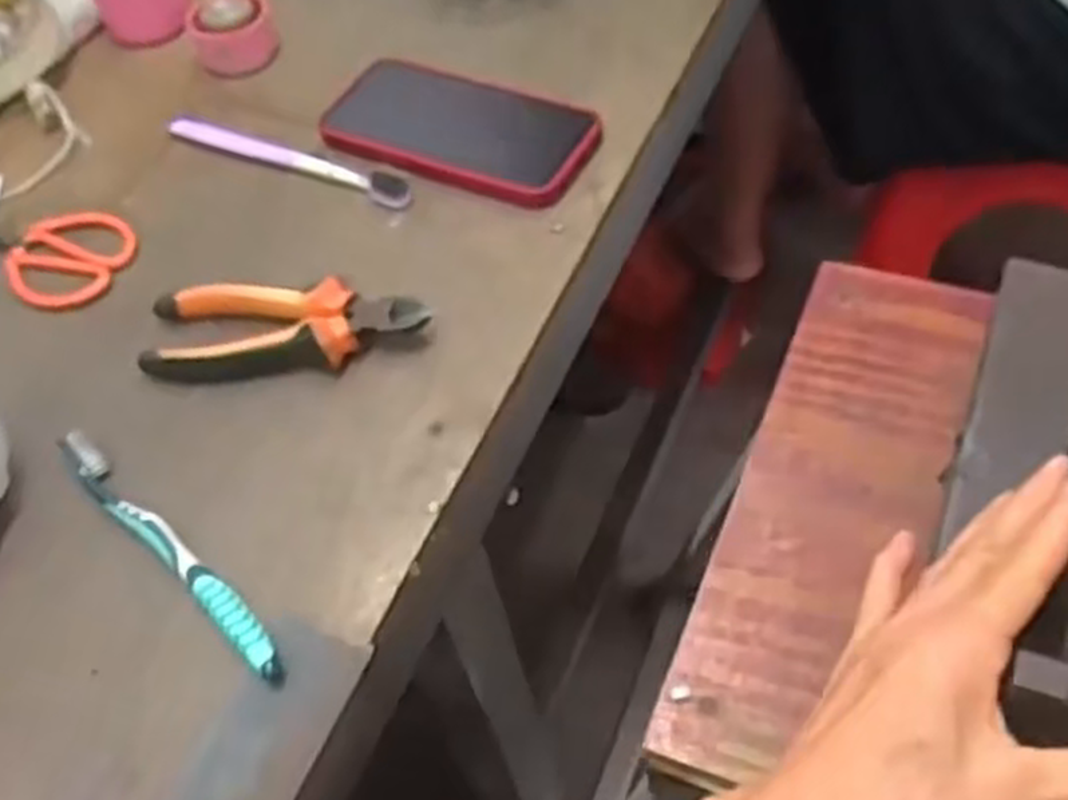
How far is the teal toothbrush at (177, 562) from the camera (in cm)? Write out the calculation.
Opposite edges: (65, 437), (284, 674)
Real span parallel to the image plane ~ 15.0 cm
Span in pixels = sqrt((284 - 65)**2 + (674 - 437)**2) = 323 px
Focal length ~ 1080 px
Distance from the camera = focal length * real span / span in pixels = 1080 * 15.0 / 323 = 50.2 cm
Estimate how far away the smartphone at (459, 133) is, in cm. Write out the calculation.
Opposite edges: (336, 99), (584, 166)
Real span parallel to the image plane ~ 15.7 cm
Span in pixels = sqrt((584 - 336)**2 + (166 - 99)**2) = 257 px
Distance from the camera = focal length * real span / span in pixels = 1080 * 15.7 / 257 = 66.0 cm
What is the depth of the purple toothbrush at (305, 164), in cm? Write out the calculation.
Opposite edges: (174, 118), (411, 197)
Real span parallel to the image plane ~ 15.4 cm
Span in pixels = sqrt((411 - 174)**2 + (197 - 118)**2) = 250 px
Distance from the camera = focal length * real span / span in pixels = 1080 * 15.4 / 250 = 66.5 cm
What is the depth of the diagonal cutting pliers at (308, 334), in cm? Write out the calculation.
Opposite edges: (159, 317), (424, 303)
Real span parallel to the image plane ~ 14.0 cm
Span in pixels = sqrt((424 - 159)**2 + (317 - 303)**2) = 265 px
Distance from the camera = focal length * real span / span in pixels = 1080 * 14.0 / 265 = 57.1 cm
